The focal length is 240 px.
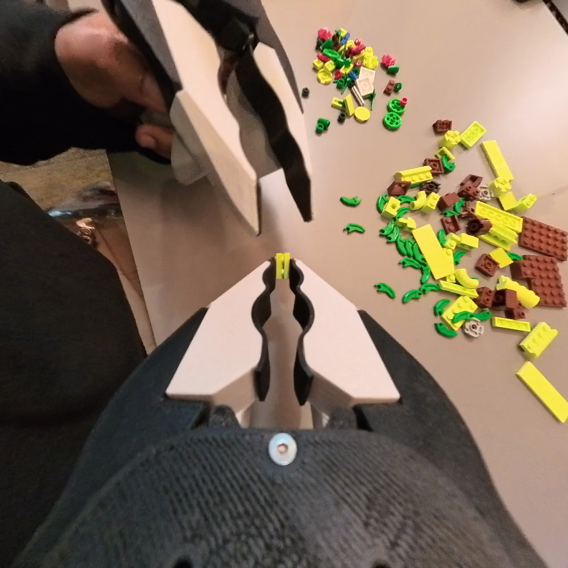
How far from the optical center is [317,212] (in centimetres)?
21.3

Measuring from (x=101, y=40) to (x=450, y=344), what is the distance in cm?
30.9

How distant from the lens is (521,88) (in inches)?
11.15

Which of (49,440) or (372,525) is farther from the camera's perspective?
(49,440)

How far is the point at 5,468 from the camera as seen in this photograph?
3.98 inches

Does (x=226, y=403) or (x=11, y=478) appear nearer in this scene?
(x=226, y=403)

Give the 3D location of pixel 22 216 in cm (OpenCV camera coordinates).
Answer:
(-15.6, -4.0, 14.2)

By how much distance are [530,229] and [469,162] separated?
88 millimetres

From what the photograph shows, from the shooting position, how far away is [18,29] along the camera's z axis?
0.145 m

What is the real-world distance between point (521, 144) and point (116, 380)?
43.6 centimetres

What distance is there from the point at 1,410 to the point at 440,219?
0.321 m

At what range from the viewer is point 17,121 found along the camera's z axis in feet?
0.573

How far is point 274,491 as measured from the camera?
1.73 inches

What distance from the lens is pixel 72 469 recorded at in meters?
0.118

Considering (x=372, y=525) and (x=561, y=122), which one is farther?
(x=561, y=122)

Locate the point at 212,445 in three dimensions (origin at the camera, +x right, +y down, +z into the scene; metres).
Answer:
(-0.015, 0.034, 0.050)

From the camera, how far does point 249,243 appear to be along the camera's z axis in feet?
0.653

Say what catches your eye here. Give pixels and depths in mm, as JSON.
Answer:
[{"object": "tabletop", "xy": [196, 276], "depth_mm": 188}]
